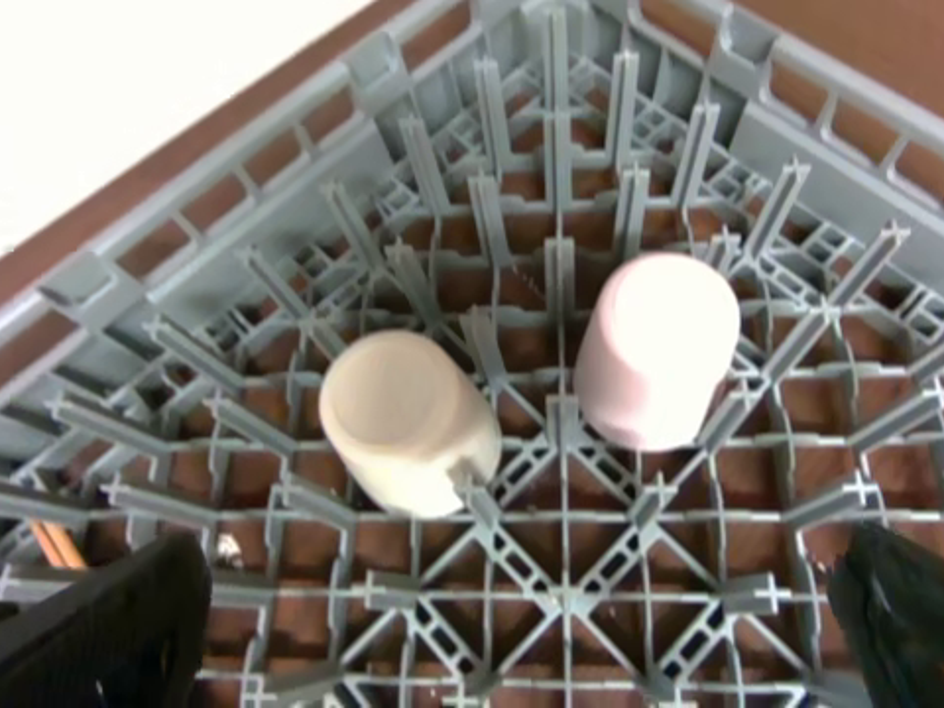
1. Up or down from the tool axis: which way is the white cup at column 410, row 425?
Down.
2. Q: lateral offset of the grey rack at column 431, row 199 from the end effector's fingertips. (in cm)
5 centimeters to the left.
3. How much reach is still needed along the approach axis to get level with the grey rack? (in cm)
32 centimeters.
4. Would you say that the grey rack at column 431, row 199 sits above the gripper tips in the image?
Yes.
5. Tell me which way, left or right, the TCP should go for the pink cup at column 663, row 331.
Right.
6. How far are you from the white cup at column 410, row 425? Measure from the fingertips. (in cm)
16 centimeters.
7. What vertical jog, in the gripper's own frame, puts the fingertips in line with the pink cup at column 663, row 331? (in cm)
3 centimeters down.
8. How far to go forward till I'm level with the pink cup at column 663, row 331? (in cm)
16 centimeters.
